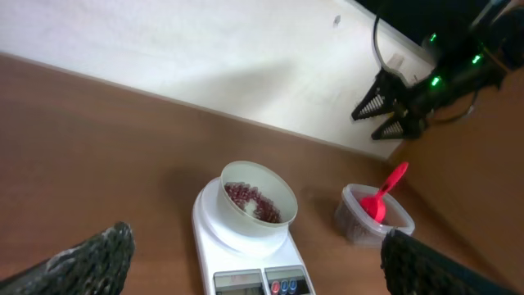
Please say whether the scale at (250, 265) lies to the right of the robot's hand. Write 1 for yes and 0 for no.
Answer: 0
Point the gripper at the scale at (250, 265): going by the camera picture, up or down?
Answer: The gripper, to aim squarely at the scale at (250, 265), must move in the image down.
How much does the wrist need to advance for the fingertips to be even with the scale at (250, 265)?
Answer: Looking down the gripper's axis, the fingertips are behind the scale at (250, 265) by 0.171 m.
